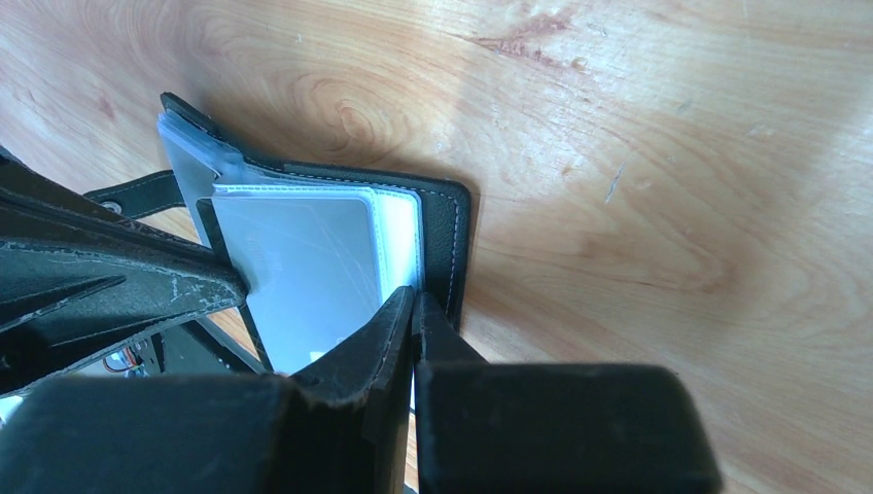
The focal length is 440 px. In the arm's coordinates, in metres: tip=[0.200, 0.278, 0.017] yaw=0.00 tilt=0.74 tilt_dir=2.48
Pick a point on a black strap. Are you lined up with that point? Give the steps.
Black strap: at (140, 198)
Spot straight below the gripper: (424, 290)
Gap right in the picture ≈ -0.142 m
Gap up in the picture ≈ 0.015 m
Picture right, in the arm's axes = (cos(yaw), sin(yaw)) = (cos(0.00), sin(0.00)) = (1.000, 0.000)
Picture up, in the arm's axes = (-sin(yaw), cos(yaw)) = (0.000, 1.000)
Move = gap right * picture right + gap up * picture up = -0.142 * (1.000, 0.000) + 0.015 * (0.000, 1.000) = (-0.142, 0.015) m
New position = tip + move = (0.200, 0.278) + (-0.142, 0.015) = (0.058, 0.293) m
Length of the move = sqrt((-0.142)^2 + 0.015^2) = 0.143 m
Lined up (within 0.02 m)? 0.143 >= 0.02, so no
